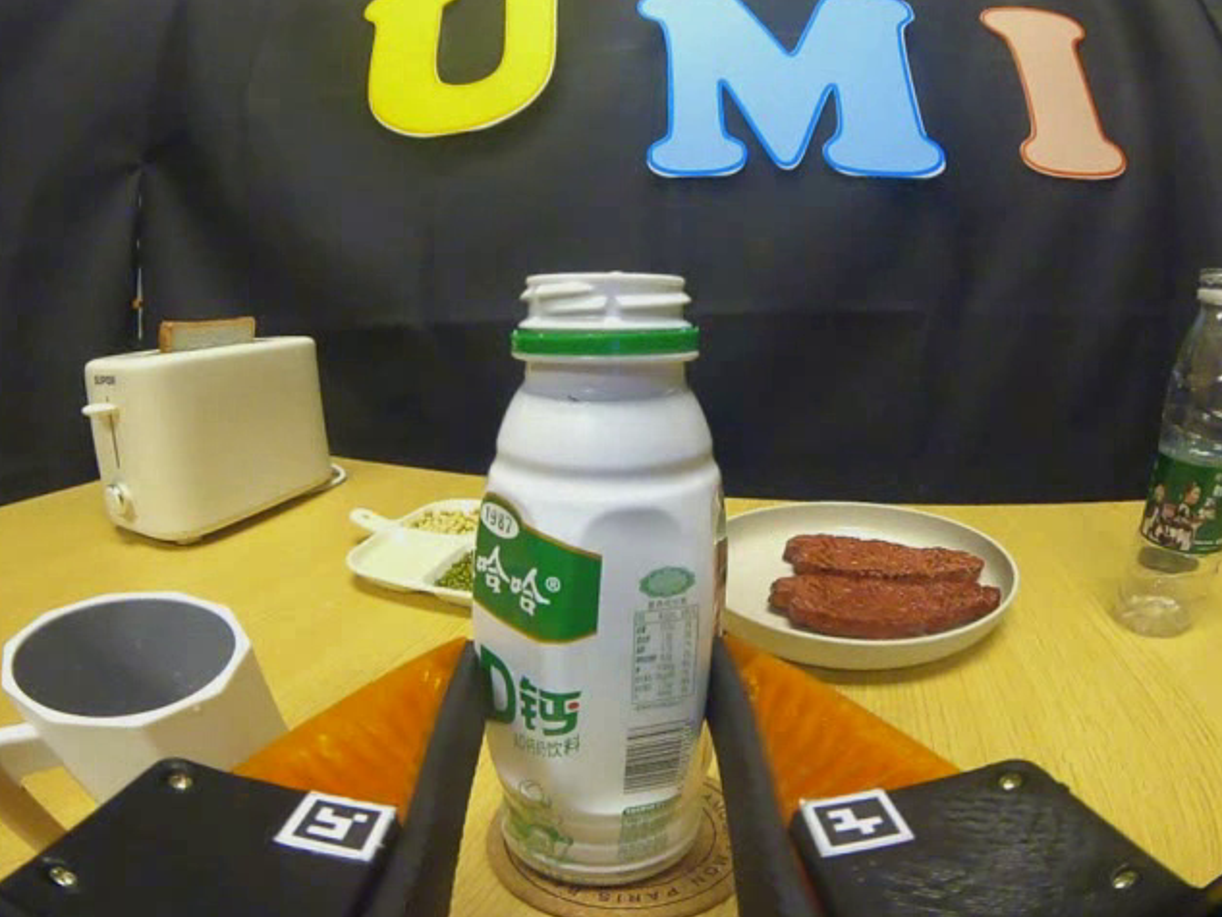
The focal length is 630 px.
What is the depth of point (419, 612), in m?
0.34
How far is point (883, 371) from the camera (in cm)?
69.3
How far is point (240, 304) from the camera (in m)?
0.90
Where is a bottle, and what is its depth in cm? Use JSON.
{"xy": [601, 518], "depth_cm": 10.8}
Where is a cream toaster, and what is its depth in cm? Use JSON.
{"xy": [207, 408], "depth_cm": 48.8}
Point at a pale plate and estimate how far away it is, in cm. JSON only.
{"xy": [842, 518], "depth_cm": 40.3}
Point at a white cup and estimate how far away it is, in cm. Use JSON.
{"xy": [138, 688], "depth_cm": 13.7}
